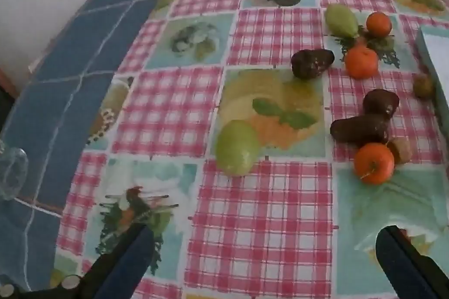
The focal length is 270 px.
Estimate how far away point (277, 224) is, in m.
0.22
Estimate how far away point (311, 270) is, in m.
0.20
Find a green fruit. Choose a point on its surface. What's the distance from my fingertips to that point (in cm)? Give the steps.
Where the fingertips would meet: at (262, 216), depth ≈ 13.1 cm
Green fruit: at (237, 148), depth ≈ 22.7 cm
Forward = object depth - fingertip depth = 22.7 - 13.1 = 9.6 cm
Right of the fingertips ≈ -2.1 cm
Down from the fingertips ≈ -3.3 cm
Straight-line distance = √(forward² + right² + down²) = √(9.6² + (-2.1)² + (-3.3)²) = 10.4 cm
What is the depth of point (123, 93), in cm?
32.0
